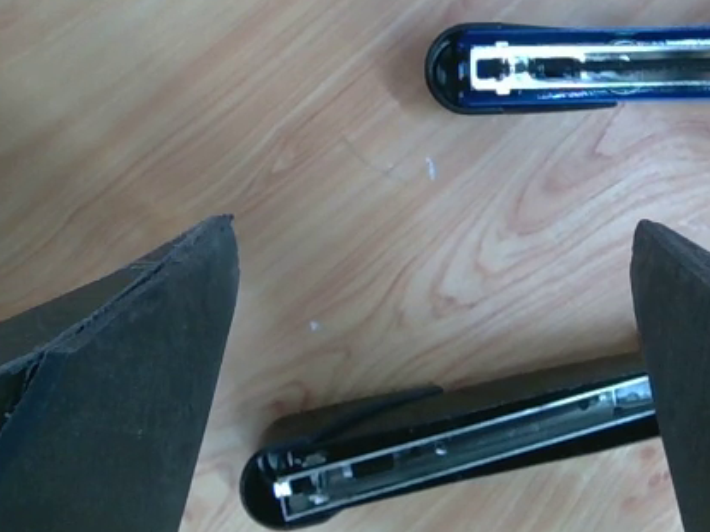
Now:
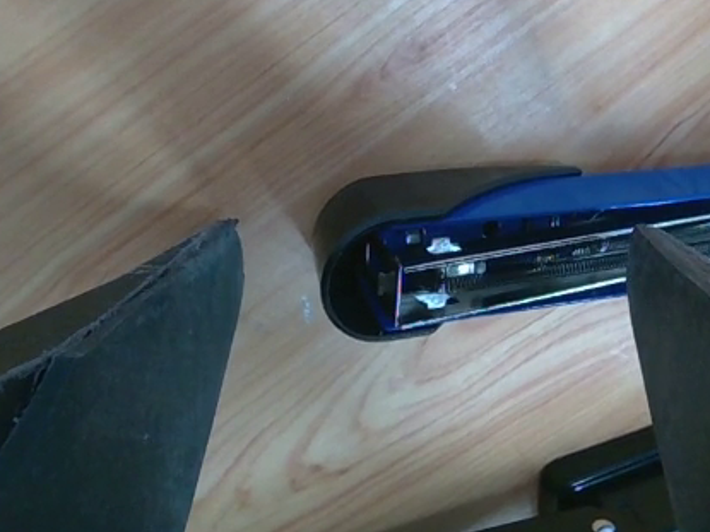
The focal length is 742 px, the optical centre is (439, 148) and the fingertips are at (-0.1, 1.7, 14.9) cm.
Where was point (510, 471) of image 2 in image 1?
[613, 323]
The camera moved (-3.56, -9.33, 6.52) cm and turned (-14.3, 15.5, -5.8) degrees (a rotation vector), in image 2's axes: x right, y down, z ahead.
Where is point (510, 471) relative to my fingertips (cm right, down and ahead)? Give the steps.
In image 1: (613, 323)
Lens distortion: small
Corrected for the turn = (613, 323) rotated by (14.3, -15.5, 5.8) degrees = (398, 138)
Shift in y = 138 - 471 = -333 px
Pixels from centre = 138 - 148 = -10 px
Depth = (focal length * move down - pixels from centre * move ahead) / shift = (742 * (-9.33) - (-10) * 6.52) / (-333) = (-6922.86 - (-65.2)) / (-333) = -6857.66 / (-333) = 20.6 cm
Right of the camera = (x - centre x) * depth / focal length = (510 - 439) * 20.6 / 742 = 2.0 cm
Down from the camera = (y - centre y) * depth / focal length = (471 - 148) * 20.6 / 742 = 9.0 cm
From the fingertips = (right, down, depth) - fingertips = (2.0, 9.0, 20.6) - (-0.1, 1.7, 14.9) = (2.1, 7.3, 5.7) cm
Would closing now pinch that exact spot? no
